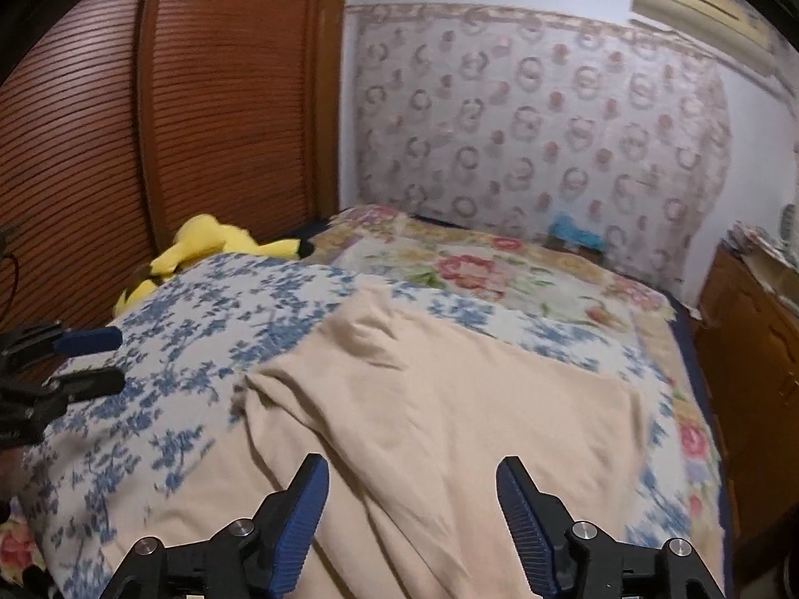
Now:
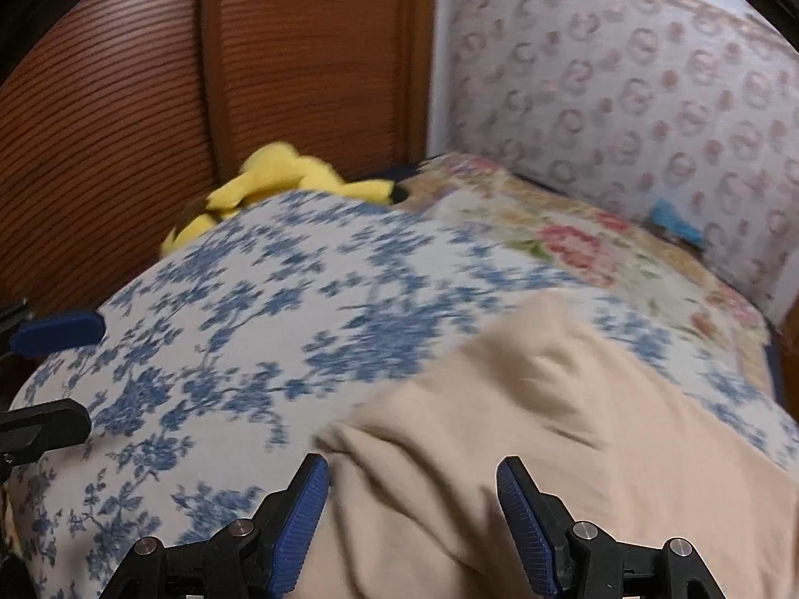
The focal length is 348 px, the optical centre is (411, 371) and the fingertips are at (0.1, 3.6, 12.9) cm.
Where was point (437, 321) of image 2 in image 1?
[311, 325]
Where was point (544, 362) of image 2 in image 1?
[363, 328]
